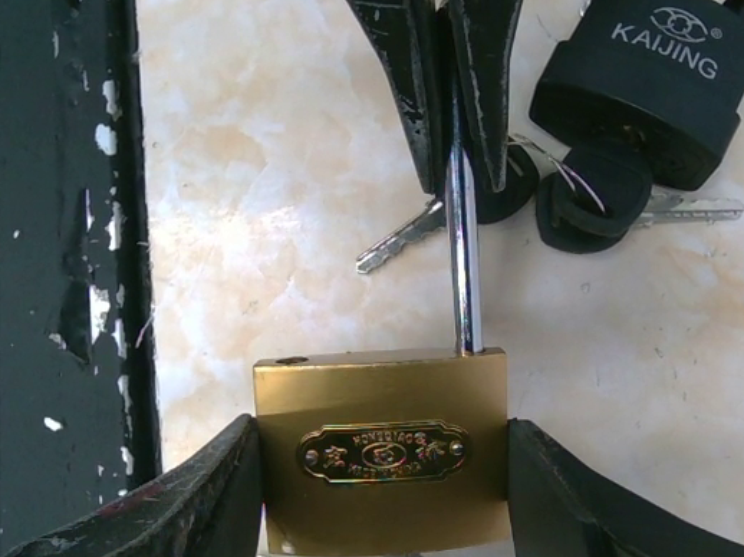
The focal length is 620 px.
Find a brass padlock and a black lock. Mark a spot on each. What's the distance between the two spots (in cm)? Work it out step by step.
Brass padlock: at (379, 421), depth: about 13.5 cm
Black lock: at (651, 69), depth: about 17.2 cm
Offset across the image: about 11.9 cm
Depth offset = 17.2 - 13.5 = 3.7 cm
Distance = sqrt(offset across the image^2 + depth offset^2) = sqrt(11.9^2 + 3.7^2) = 12.5 cm
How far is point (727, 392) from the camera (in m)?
0.179
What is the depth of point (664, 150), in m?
0.176
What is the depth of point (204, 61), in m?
0.212
